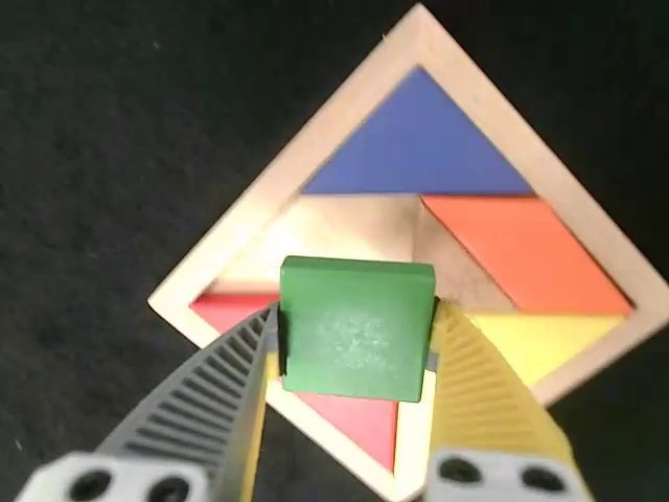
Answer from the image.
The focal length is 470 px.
How far is the blue triangle at pixel (416, 145) from me, looking through this camera?
approx. 13.4 cm
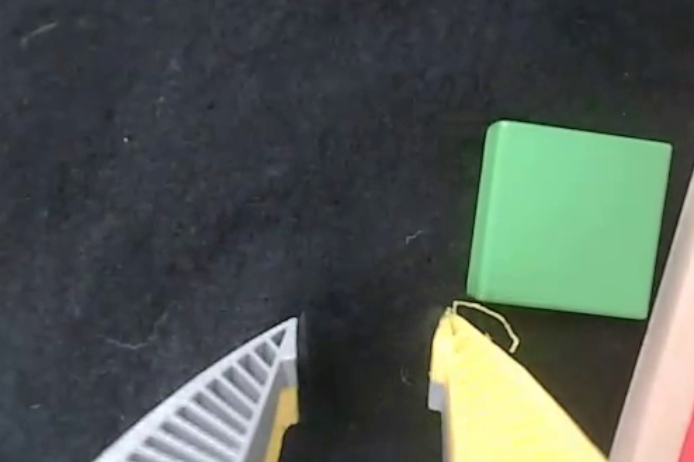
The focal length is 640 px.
How far is the green square at pixel (572, 200) from me, looking through this camera?
approx. 12.2 cm
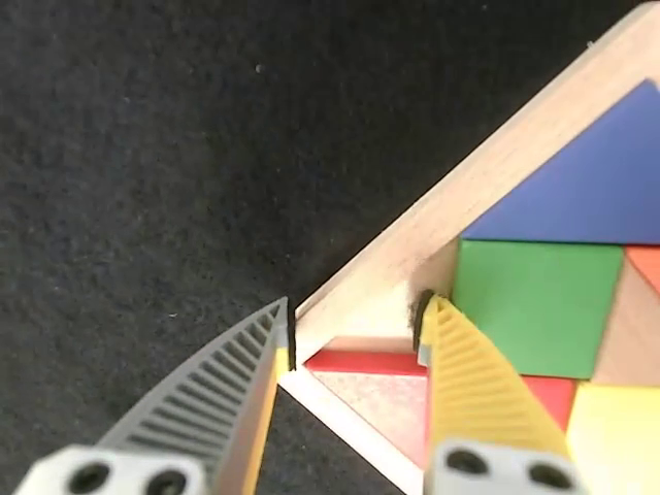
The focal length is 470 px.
How far is the green square at pixel (537, 296) from me, looking through this camera?
approx. 11.5 cm
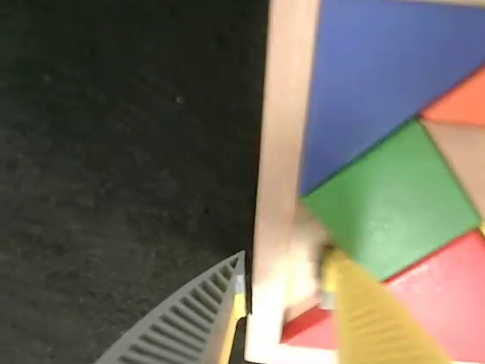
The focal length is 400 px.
How far is the green square at pixel (396, 205) from me, looking through this camera?
approx. 10.7 cm
